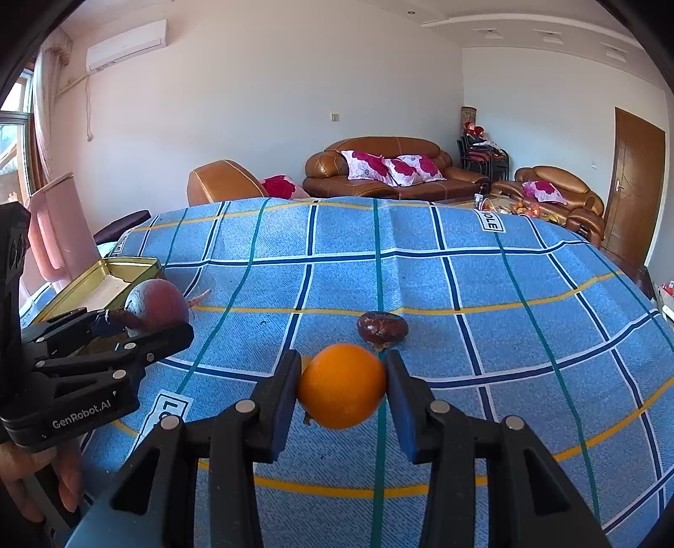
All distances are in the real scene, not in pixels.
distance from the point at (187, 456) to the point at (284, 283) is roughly 9 inches
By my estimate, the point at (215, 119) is 69 inches from the camera.
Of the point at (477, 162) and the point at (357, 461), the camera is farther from the point at (477, 162).
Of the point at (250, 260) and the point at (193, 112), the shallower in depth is the point at (250, 260).
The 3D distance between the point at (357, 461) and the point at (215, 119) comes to 101 inches.
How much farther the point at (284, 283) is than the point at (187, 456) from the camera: 9 inches.
